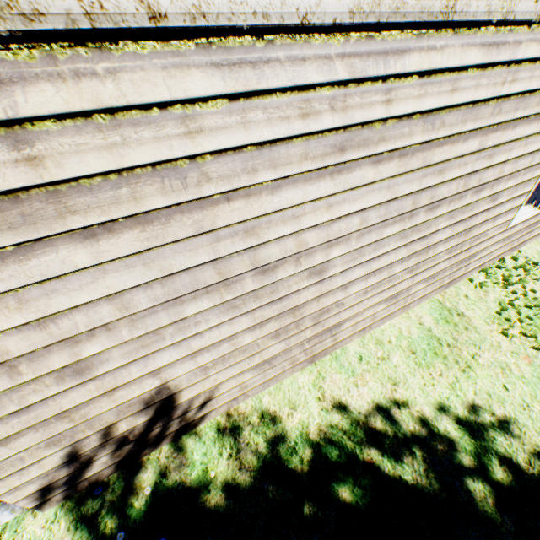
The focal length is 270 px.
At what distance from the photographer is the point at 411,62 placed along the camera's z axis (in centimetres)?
178

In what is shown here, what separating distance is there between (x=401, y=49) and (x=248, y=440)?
379 centimetres

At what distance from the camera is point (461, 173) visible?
2.85m

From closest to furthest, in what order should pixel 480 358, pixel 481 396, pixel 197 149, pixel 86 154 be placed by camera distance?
pixel 86 154 < pixel 197 149 < pixel 481 396 < pixel 480 358

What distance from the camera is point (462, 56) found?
6.44 ft

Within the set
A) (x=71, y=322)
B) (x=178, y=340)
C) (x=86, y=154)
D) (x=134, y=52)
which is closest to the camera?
(x=134, y=52)

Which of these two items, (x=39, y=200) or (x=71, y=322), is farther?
(x=71, y=322)

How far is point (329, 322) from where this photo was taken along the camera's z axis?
132 inches

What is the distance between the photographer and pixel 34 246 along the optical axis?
1.33 m

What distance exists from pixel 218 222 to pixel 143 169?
1.75 feet

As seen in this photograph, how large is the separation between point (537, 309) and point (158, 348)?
18.9ft

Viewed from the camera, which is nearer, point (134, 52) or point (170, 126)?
point (134, 52)

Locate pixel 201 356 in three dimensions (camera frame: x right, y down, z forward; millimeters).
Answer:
(-632, 795, 2480)

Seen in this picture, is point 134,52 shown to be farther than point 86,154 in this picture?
No

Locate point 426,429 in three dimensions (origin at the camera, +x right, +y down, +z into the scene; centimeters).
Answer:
(183, 186, 315)

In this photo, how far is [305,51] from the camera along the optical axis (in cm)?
143

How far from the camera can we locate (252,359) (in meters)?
2.95

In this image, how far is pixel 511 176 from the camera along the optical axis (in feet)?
11.5

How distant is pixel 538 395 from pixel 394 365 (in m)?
1.71

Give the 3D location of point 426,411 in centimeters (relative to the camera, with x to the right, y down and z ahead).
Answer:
(191, 173, 330)

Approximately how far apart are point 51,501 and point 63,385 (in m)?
1.76

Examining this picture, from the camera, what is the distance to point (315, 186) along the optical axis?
199 centimetres

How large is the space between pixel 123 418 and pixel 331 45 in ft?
10.6
